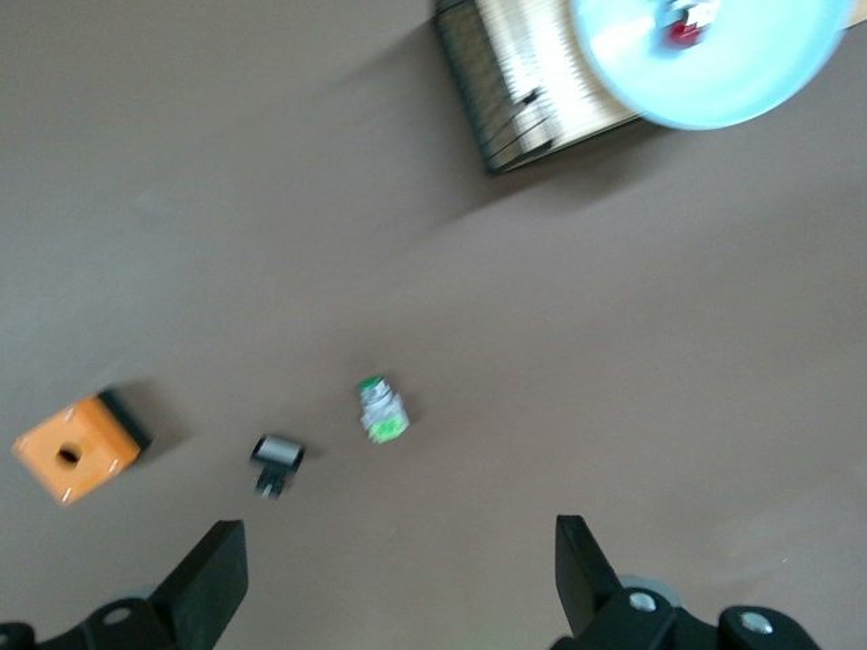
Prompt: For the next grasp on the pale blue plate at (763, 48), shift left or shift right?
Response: Right

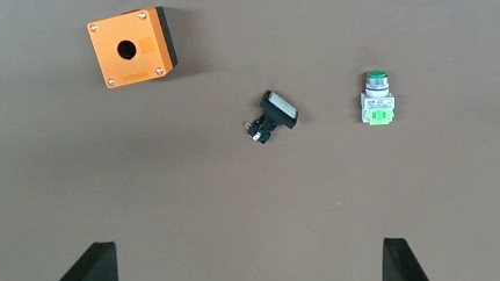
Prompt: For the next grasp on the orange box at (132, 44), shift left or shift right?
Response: Left

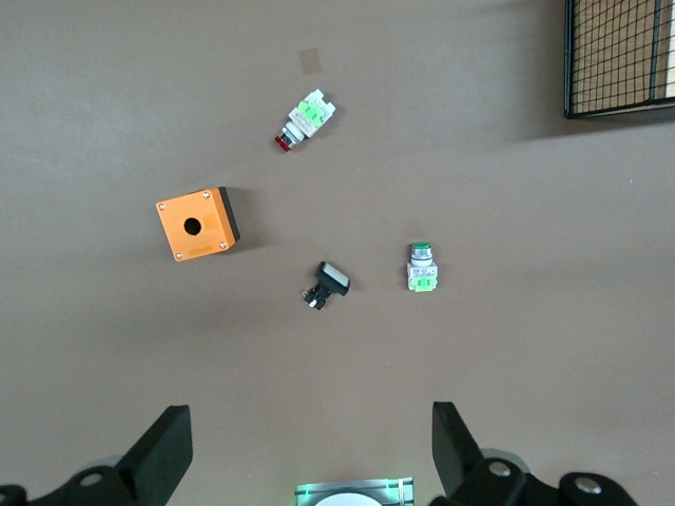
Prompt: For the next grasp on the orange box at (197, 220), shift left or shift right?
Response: Left

